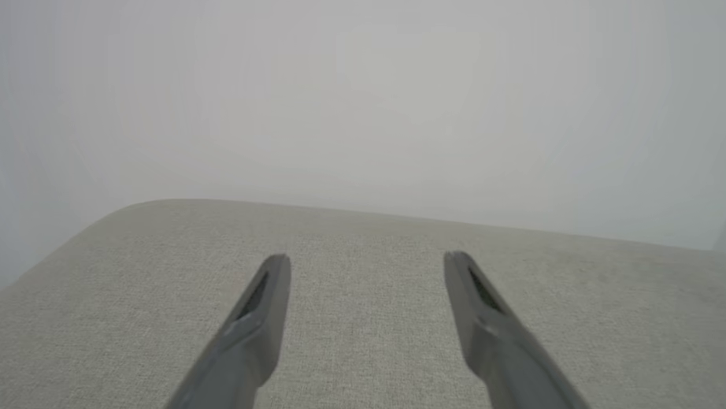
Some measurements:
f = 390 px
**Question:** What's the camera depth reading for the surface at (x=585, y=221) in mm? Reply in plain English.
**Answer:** The surface at (x=585, y=221) appears at a camera distance of 712 mm.

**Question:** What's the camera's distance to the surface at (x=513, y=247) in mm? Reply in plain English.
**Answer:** The depth of the surface at (x=513, y=247) is 408 mm.

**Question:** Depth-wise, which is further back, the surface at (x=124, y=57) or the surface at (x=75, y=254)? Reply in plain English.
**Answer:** Between the surface at (x=124, y=57) and the surface at (x=75, y=254), the one lying at greater depth is the surface at (x=124, y=57).

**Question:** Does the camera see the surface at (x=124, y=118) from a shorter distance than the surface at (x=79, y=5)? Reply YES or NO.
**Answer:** NO

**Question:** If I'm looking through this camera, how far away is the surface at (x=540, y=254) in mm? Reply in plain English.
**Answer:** The distance from the camera to the surface at (x=540, y=254) is 396 mm.

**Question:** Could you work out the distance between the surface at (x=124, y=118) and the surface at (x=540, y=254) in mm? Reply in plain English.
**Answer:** Measured point to point, the surface at (x=124, y=118) and the surface at (x=540, y=254) are 633 mm apart.

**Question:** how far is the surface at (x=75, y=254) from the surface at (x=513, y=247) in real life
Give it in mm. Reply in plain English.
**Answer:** Taking depth into account, the surface at (x=513, y=247) and the surface at (x=75, y=254) are 452 mm apart.

